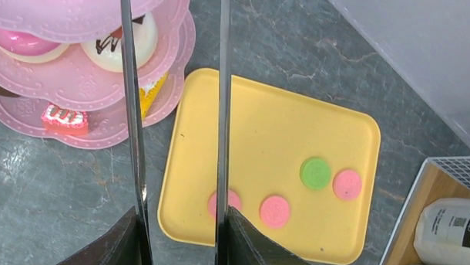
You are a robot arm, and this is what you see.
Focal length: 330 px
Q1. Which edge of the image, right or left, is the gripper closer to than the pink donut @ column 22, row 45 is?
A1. right

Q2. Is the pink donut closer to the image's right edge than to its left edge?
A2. no

